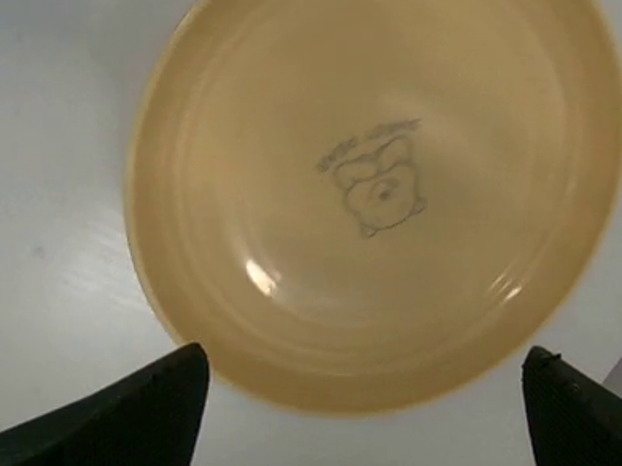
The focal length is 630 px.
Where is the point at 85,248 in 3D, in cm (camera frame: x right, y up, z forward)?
(-8.0, -0.6, 23.4)

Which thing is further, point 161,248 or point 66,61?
point 161,248

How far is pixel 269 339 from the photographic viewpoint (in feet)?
0.861

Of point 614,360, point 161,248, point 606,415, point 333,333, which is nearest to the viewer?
point 606,415

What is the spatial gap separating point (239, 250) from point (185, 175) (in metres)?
0.037

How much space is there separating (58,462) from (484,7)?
0.680ft

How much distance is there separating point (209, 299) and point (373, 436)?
0.122 metres

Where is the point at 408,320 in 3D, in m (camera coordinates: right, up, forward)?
(0.044, -0.040, 0.280)

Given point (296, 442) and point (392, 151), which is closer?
point (392, 151)

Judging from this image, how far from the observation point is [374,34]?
0.742 feet

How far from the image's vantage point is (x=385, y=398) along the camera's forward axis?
0.280m

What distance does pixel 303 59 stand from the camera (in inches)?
8.79

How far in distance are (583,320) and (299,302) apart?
6.28 inches

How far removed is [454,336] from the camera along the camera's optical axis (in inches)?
11.32

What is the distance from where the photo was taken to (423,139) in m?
0.249

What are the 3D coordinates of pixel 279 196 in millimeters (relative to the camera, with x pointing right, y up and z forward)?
(-12, 14, 243)

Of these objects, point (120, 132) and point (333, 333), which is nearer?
point (120, 132)

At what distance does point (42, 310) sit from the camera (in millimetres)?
239

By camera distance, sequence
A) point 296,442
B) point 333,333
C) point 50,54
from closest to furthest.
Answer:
point 50,54 < point 333,333 < point 296,442

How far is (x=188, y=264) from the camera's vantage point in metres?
0.239

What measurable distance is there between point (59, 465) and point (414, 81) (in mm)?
190

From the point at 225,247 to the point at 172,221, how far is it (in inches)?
0.90

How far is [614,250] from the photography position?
304 millimetres
